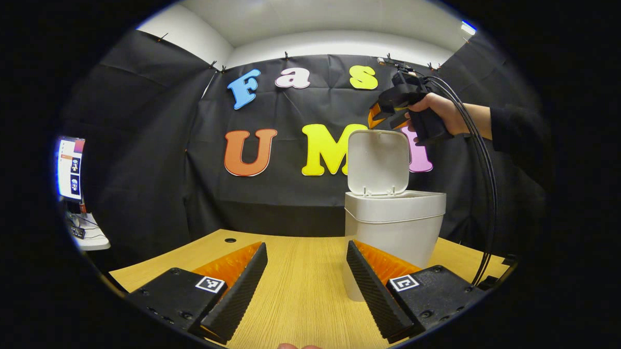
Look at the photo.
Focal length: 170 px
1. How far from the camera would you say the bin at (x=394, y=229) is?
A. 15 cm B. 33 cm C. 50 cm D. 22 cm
D.
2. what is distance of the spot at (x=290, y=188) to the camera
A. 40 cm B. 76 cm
B.
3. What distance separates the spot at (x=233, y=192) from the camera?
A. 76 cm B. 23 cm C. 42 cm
A.
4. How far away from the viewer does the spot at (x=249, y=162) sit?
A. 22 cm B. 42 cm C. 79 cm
C.
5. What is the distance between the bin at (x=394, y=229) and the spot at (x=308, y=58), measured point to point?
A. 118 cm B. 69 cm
A.
